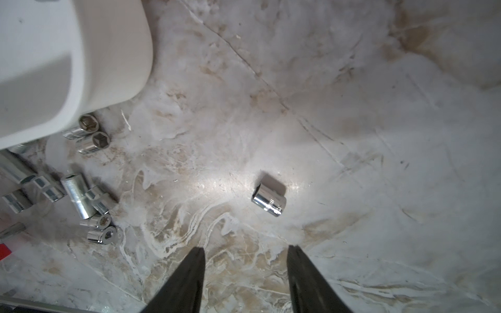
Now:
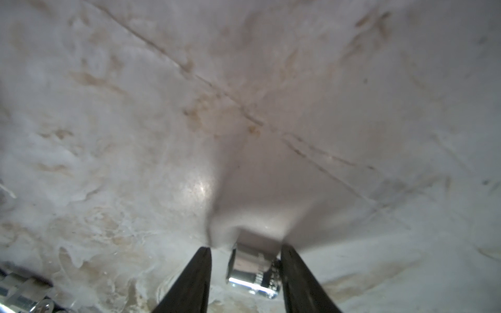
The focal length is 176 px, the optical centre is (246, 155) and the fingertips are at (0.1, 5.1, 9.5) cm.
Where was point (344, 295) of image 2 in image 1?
[319, 237]
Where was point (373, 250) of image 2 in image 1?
[340, 201]
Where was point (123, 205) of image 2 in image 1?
[195, 145]
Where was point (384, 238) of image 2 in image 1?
[347, 193]
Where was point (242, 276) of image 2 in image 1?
[261, 198]
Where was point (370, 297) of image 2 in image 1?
[337, 242]
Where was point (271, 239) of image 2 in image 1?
[281, 183]
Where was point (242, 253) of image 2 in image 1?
[264, 186]
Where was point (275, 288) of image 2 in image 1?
[279, 210]
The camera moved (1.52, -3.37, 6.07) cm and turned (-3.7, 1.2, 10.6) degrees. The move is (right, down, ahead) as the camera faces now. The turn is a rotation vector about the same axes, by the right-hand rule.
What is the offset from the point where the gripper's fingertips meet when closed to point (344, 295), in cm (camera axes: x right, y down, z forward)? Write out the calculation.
Same point in image 1: (319, 237)
Lens distortion: small
Without the rotation = (319, 237) rotated by (3.7, -1.2, -10.6) degrees = (325, 209)
Shift in y = 209 - 295 = -86 px
Pixels from centre = 209 - 155 = 54 px
Depth = (focal length · move down - pixels from centre · move ahead) / shift = (176 · (-3.37) - 54 · 6.07) / (-86) = (-593.12 - 327.78) / (-86) = -920.9 / (-86) = 10.7 cm
Right of the camera ≈ 5.9 cm
Down from the camera ≈ 8.0 cm
From the fingertips = (right, down, depth) - fingertips = (5.9, 8.0, 10.7) - (0.1, 5.1, 9.5) = (5.8, 2.9, 1.2) cm
Would the fingertips close on that exact spot? no
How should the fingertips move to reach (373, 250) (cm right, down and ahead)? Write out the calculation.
Same point in image 1: (340, 201)
Lens distortion: small
Without the rotation = (340, 201) rotated by (3.7, -1.2, -10.6) degrees = (340, 171)
Shift in y = 171 - 250 = -79 px
Pixels from centre = 171 - 155 = 16 px
Depth = (focal length · move down - pixels from centre · move ahead) / shift = (176 · (-3.37) - 16 · 6.07) / (-79) = (-593.12 - 97.12) / (-79) = -690.24 / (-79) = 8.7 cm
Right of the camera ≈ 6.3 cm
Down from the camera ≈ 4.4 cm
From the fingertips = (right, down, depth) - fingertips = (6.3, 4.4, 8.7) - (0.1, 5.1, 9.5) = (6.2, -0.7, -0.8) cm
Would the fingertips close on that exact spot? no
